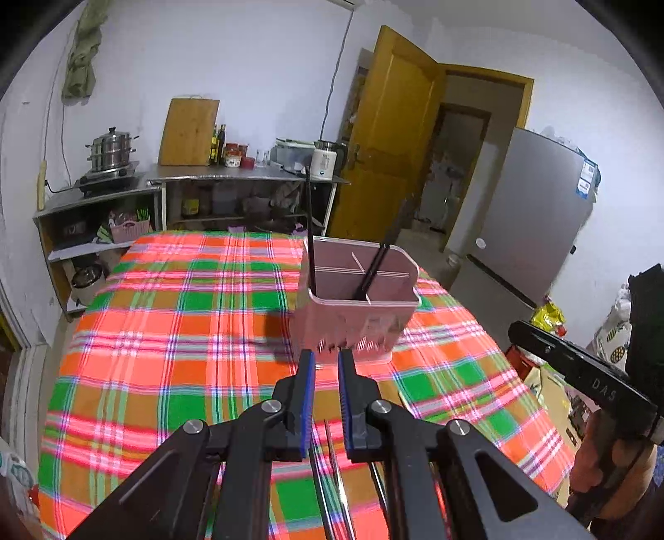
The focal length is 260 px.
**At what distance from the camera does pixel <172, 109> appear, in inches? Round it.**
I'd say 40 inches.

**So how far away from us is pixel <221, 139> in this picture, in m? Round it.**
Looks like 1.28 meters.

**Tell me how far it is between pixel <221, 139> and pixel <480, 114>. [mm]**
~2917 millimeters

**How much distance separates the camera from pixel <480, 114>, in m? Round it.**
The camera is 2.14 meters from pixel <480, 114>.

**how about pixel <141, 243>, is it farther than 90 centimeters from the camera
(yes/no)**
no

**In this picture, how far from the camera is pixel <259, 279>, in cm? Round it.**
The depth is 44 centimeters.

